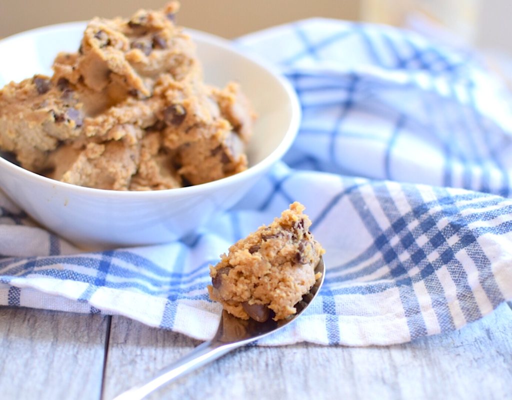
Looking through the camera, the spoon handle is about 30.1 cm away.
The dark chocolate chunk seen at <232, 148> measures 0.9 cm across.
Along its longest axis, the dark chocolate chunk seen at <232, 148> measures 1.4 cm.
In reality, the cookie dough seen at <268, 269> is 3.2 cm wide.
Going straight from the dark chocolate chunk seen at <232, 148> to the spoon handle seen at <180, 369> covers 11.6 cm.
